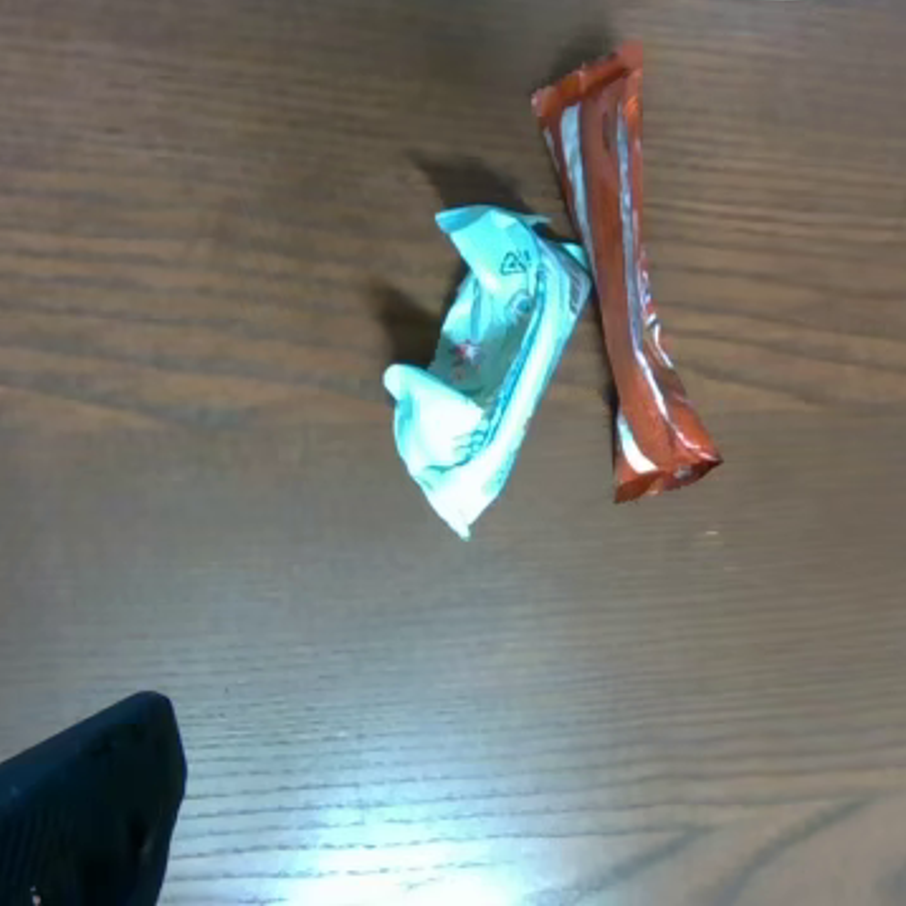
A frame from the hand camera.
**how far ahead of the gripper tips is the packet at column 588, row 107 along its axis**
0.272 m.

